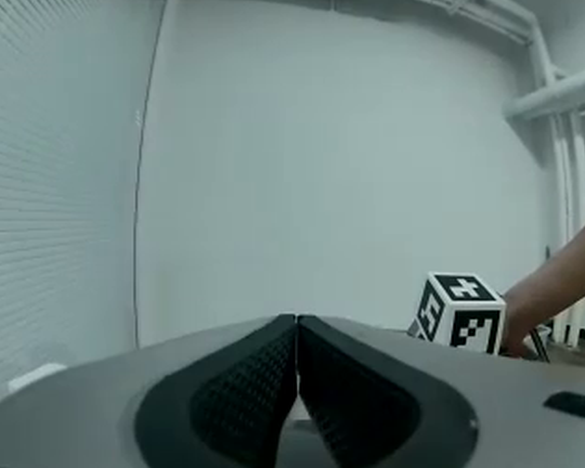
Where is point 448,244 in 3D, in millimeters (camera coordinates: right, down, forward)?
(1080, 99, 1822)

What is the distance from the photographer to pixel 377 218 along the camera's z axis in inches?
68.41

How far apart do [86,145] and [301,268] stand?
4.161 ft

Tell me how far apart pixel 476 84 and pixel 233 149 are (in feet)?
6.575

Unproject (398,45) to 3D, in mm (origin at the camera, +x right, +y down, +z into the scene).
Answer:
(803, -1379, 1707)

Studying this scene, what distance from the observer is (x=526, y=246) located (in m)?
1.948

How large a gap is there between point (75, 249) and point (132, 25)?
3.138 feet

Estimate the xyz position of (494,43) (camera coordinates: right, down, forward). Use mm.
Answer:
(1888, -1665, 1847)

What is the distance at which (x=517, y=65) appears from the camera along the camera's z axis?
1.897 metres

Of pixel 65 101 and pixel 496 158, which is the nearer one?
pixel 65 101

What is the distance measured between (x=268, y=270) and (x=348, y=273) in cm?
48.8

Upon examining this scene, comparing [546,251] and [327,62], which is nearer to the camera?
[327,62]

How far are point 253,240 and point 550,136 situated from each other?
2.526 meters

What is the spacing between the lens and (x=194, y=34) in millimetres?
1499

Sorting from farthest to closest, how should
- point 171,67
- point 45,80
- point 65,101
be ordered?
point 171,67 > point 65,101 > point 45,80

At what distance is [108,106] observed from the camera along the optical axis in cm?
87.4

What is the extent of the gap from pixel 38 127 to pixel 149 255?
3.409 feet

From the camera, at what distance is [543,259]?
198.9 cm

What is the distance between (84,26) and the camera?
58.6 centimetres

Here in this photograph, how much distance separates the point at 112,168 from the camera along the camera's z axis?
0.990 metres

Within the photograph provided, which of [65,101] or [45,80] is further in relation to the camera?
[65,101]

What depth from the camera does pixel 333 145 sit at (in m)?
1.674

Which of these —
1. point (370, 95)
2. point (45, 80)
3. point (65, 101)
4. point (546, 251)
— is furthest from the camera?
point (546, 251)
